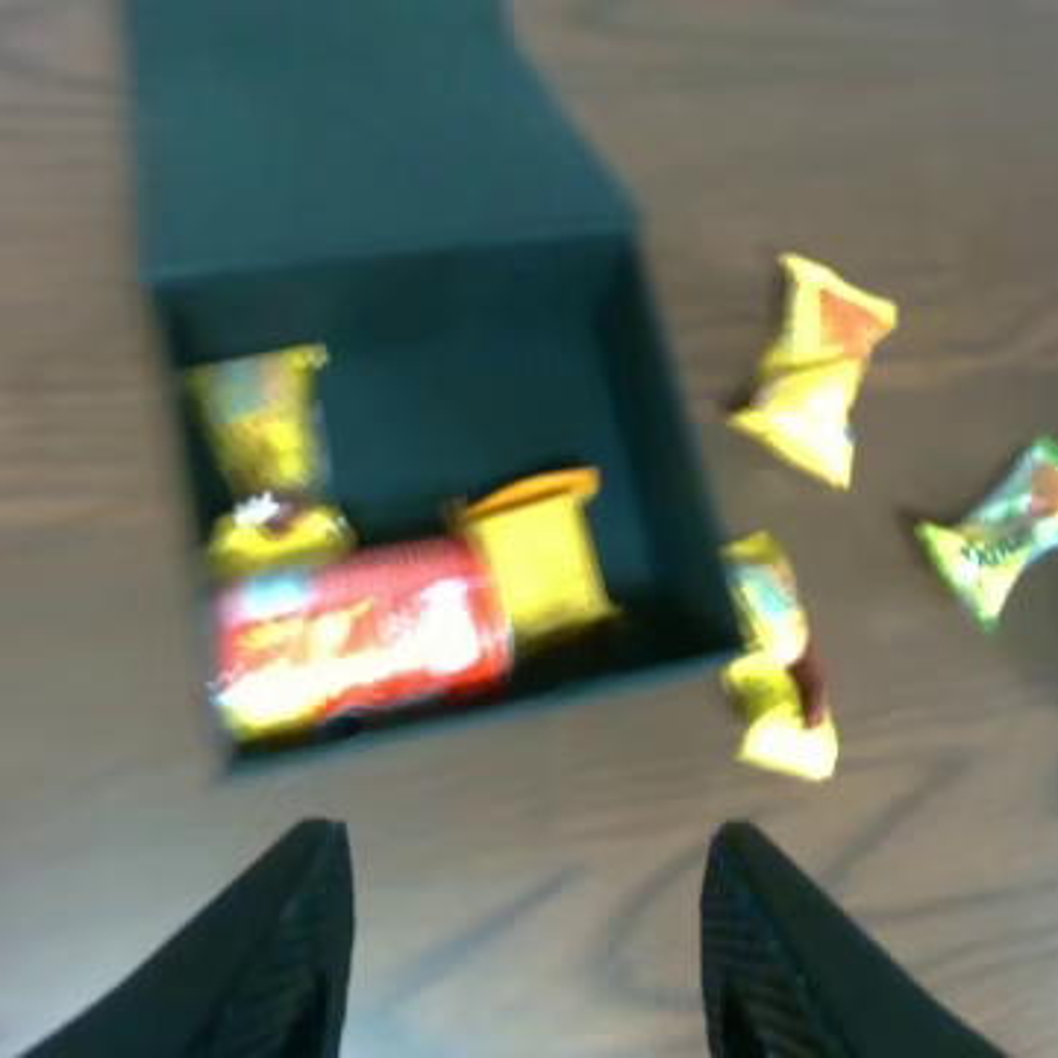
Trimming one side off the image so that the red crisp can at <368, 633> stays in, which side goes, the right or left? Right
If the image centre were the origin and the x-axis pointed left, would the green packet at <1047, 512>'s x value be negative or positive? Negative
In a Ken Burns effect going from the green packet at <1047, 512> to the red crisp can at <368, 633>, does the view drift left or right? Left
